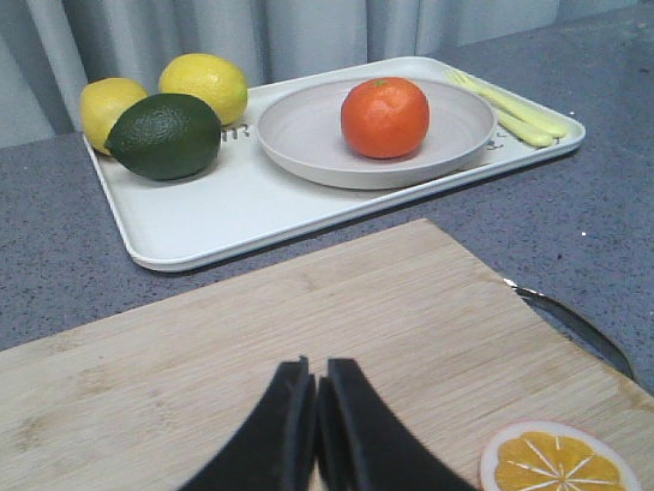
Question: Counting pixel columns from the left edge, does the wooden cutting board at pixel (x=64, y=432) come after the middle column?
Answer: No

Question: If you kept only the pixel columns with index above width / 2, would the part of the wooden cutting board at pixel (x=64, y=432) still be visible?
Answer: No

